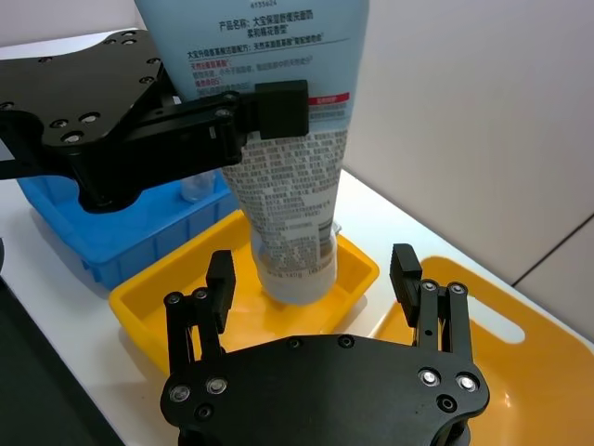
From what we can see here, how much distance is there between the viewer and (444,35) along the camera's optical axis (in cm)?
45.5

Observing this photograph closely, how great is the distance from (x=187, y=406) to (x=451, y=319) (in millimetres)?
100

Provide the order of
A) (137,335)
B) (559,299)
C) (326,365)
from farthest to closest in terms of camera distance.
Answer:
(559,299) > (137,335) > (326,365)

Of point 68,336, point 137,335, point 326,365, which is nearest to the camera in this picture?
point 326,365

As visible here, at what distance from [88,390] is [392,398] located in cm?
36.4

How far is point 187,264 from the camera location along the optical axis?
403 millimetres

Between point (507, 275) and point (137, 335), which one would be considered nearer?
point (137, 335)

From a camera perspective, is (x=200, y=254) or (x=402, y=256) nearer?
(x=402, y=256)

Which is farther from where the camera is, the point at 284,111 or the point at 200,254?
the point at 200,254

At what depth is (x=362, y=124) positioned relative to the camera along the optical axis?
0.604 m

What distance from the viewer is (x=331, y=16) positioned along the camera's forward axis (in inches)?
4.04

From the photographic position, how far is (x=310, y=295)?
20.2 cm

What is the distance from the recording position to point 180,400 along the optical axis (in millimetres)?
104

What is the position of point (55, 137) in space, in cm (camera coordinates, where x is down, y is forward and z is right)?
(-2.2, 9.3, -6.3)

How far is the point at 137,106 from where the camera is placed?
105 millimetres

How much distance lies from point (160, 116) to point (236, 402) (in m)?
0.083

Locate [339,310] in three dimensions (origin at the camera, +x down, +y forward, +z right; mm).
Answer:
(99, 407, 45)

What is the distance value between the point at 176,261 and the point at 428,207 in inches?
16.02

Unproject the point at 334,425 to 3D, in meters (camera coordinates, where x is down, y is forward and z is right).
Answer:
(0.053, 0.095, 0.009)

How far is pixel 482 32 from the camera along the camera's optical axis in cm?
42.5

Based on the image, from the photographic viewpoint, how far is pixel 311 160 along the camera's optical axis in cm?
13.5

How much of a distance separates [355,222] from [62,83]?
49.2cm
